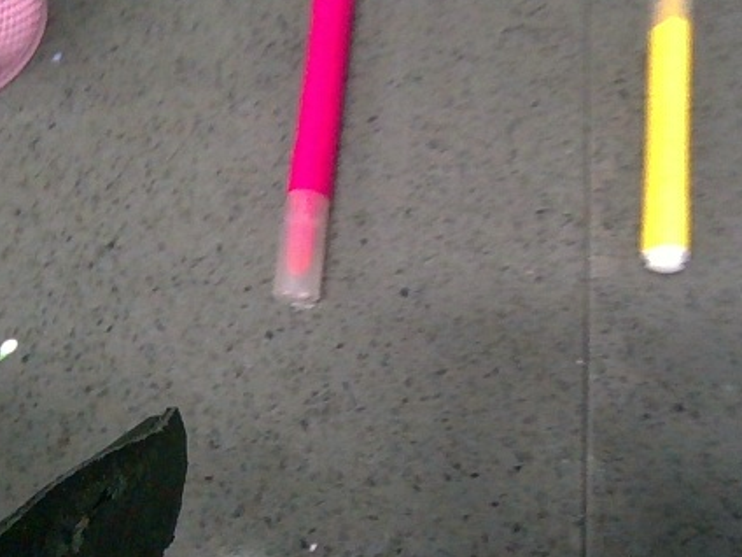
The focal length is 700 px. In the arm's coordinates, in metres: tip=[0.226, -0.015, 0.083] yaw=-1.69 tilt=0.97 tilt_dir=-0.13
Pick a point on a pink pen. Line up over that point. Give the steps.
Pink pen: at (331, 16)
Spot straight below the gripper: (430, 541)
Error right in the picture ≈ -0.038 m
Error up in the picture ≈ 0.181 m
Picture right, in the arm's axes = (cos(yaw), sin(yaw)) = (cos(-1.69), sin(-1.69)) = (-0.119, -0.993)
Picture up, in the arm's axes = (-sin(yaw), cos(yaw)) = (0.993, -0.119)
Move = error right × picture right + error up × picture up = -0.038 × (-0.119, -0.993) + 0.181 × (0.993, -0.119) = (0.184, 0.016) m
Goal = tip + move = (0.226, -0.015) + (0.184, 0.016) = (0.410, 0.001) m
Distance to move = √(0.184² + 0.016²) = 0.185 m
Already lined up (within 0.02 m)? 0.185 ≥ 0.02, so no
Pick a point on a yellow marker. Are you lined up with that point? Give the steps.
Yellow marker: at (665, 205)
Spot straight below the gripper: (430, 541)
Error right in the picture ≈ 0.079 m
Error up in the picture ≈ 0.105 m
Picture right, in the arm's axes = (cos(yaw), sin(yaw)) = (cos(-1.69), sin(-1.69)) = (-0.119, -0.993)
Picture up, in the arm's axes = (-sin(yaw), cos(yaw)) = (0.993, -0.119)
Move = error right × picture right + error up × picture up = 0.079 × (-0.119, -0.993) + 0.105 × (0.993, -0.119) = (0.095, -0.091) m
Goal = tip + move = (0.226, -0.015) + (0.095, -0.091) = (0.321, -0.106) m
Distance to move = √(0.095² + (-0.091)²) = 0.132 m
Lined up (within 0.02 m)? 0.132 ≥ 0.02, so no
